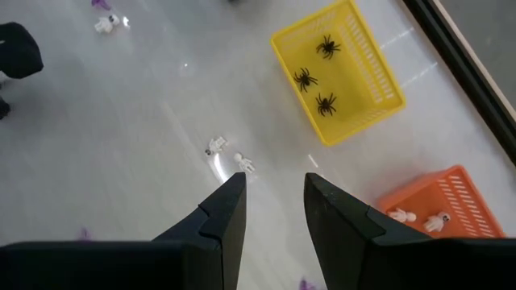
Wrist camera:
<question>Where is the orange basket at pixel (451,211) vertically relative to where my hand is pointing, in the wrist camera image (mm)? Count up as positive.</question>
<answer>-159</answer>
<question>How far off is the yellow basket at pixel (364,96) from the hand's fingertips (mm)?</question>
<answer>304</answer>
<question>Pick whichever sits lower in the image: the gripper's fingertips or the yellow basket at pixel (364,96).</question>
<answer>the gripper's fingertips</answer>
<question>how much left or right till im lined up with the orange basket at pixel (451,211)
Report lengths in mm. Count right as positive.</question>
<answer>260</answer>
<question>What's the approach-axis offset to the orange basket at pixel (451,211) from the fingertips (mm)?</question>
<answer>211</answer>
